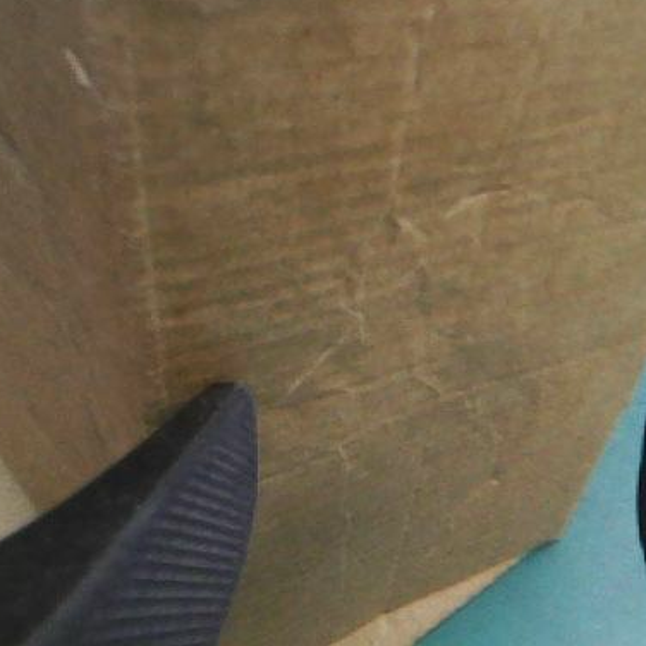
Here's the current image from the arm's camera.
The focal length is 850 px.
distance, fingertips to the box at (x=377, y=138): 1.8 inches
